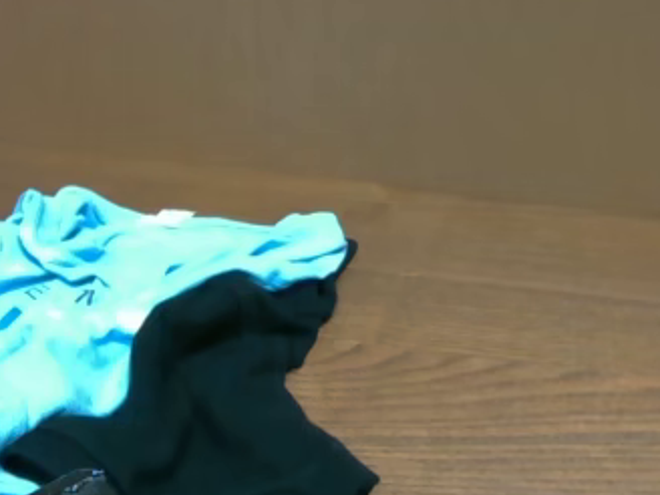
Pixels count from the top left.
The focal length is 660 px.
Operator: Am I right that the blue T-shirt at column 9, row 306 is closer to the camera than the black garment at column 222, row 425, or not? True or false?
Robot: false
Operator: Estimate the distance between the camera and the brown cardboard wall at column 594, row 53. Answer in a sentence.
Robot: From the viewpoint of this photo, the brown cardboard wall at column 594, row 53 is 52.1 centimetres away.
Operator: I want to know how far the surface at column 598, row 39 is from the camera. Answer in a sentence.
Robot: The distance from the camera to the surface at column 598, row 39 is 51.5 centimetres.
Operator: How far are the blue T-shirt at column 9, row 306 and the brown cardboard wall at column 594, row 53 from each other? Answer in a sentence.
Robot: The direct distance between the blue T-shirt at column 9, row 306 and the brown cardboard wall at column 594, row 53 works out to 45.7 centimetres.
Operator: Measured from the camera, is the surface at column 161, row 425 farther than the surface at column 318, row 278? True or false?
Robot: false
